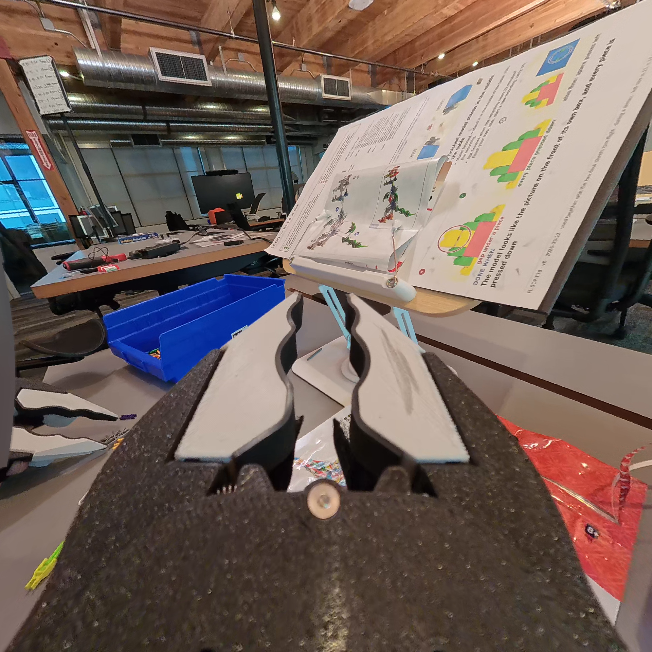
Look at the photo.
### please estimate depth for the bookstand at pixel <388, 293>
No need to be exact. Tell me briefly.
Estimated at 273 mm.

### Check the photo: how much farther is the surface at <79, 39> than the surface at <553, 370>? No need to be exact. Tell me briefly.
About 3158 mm further away.

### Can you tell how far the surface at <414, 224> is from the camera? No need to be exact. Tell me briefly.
Estimated at 296 mm.

